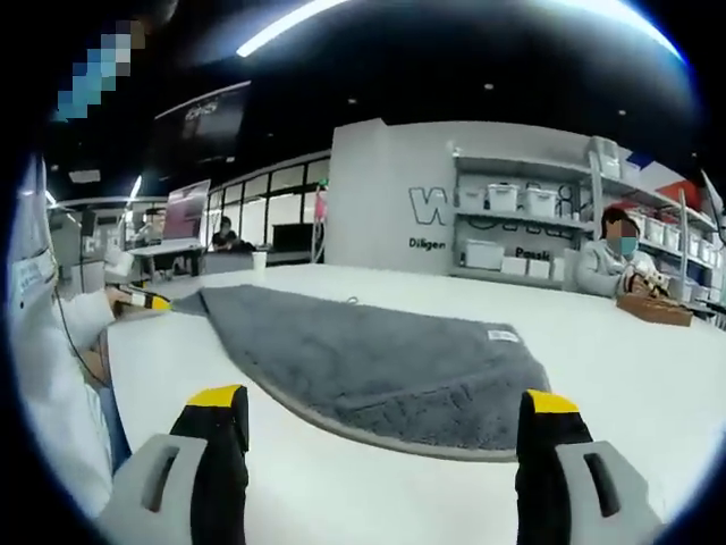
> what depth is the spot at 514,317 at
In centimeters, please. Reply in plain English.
The z-distance from the camera to the spot at 514,317 is 48.5 centimeters.
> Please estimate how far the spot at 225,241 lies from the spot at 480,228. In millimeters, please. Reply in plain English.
From the spot at 225,241 to the spot at 480,228 it is 3372 millimeters.
